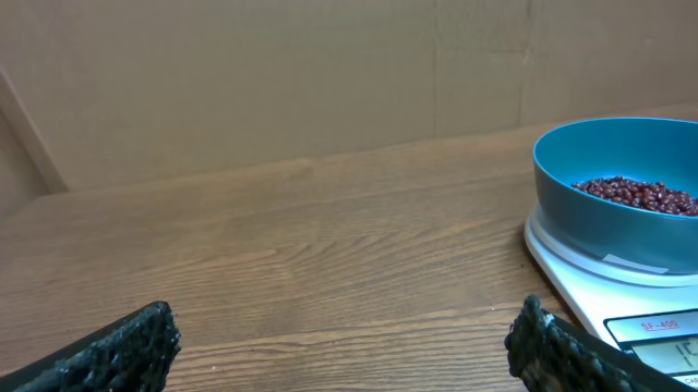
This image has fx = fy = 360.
Measured in the wrist cam image, the display's vertical distance from the end effector's aim line is 0.117 m down.
For the fingertips to be even with the display, the arm must advance 0.087 m.
The lateral offset of the display from the gripper fingertips is 0.204 m to the right.
The bowl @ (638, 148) lies ahead of the gripper tips, along the gripper axis, by 0.250 m.
Aligning the TCP with the scale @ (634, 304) requires a shift to the right.
The side of the gripper that the bowl is on is the right.
